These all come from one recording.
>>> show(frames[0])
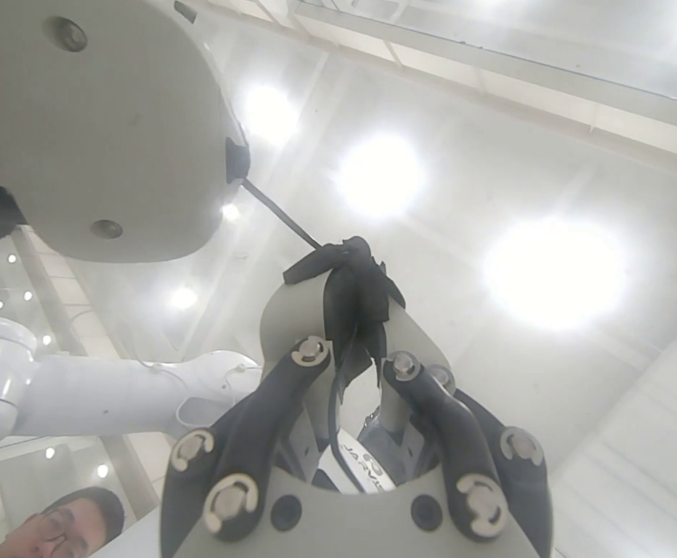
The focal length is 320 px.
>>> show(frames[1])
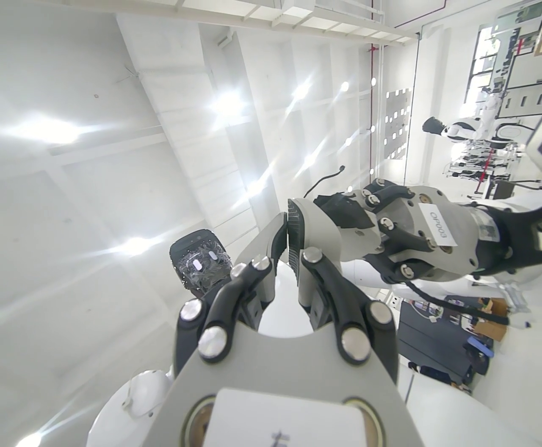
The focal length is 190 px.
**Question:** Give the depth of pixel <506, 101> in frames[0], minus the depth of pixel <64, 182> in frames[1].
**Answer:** 3.9 ft.

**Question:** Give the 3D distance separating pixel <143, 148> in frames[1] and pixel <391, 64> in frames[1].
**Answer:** ~24.9 ft.

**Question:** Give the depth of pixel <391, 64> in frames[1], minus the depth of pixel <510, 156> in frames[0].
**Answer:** 5.3 ft.

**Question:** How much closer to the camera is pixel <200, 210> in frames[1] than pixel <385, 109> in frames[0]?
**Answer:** 2.4 ft.

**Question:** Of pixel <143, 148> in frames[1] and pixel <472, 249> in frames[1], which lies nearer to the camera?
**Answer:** Pixel <472, 249> in frames[1].

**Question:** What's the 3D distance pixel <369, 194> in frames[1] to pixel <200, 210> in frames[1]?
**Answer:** ~16.4 ft.

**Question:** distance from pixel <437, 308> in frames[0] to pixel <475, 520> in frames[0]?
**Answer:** ~18.1 ft.

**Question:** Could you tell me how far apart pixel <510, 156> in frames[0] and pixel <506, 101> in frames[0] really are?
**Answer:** ~2.5 ft.

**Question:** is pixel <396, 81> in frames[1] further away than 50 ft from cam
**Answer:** No.

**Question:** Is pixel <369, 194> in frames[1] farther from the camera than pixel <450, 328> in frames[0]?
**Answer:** No.

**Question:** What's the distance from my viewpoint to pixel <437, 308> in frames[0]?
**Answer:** ~17.4 ft.

